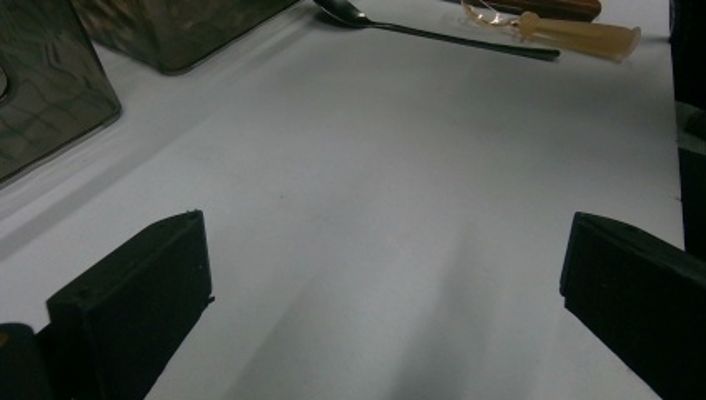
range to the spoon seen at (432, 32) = 0.263 metres
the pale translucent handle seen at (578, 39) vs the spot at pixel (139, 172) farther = the pale translucent handle seen at (578, 39)
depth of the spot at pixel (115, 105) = 0.174 metres
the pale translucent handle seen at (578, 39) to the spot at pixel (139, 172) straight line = 0.296 metres
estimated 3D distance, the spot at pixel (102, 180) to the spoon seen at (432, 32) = 0.229 metres
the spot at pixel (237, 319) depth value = 0.125 metres
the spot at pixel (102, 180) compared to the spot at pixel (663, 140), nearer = the spot at pixel (102, 180)
